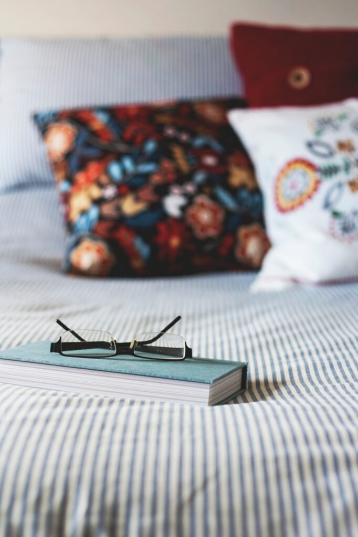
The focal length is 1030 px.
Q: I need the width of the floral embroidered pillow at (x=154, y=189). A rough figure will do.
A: 40 cm
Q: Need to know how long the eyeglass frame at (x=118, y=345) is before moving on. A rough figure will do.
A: 14 cm
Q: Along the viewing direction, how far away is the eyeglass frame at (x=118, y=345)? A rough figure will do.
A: 102 cm
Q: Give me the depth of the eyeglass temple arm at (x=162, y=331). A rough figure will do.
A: 102 cm
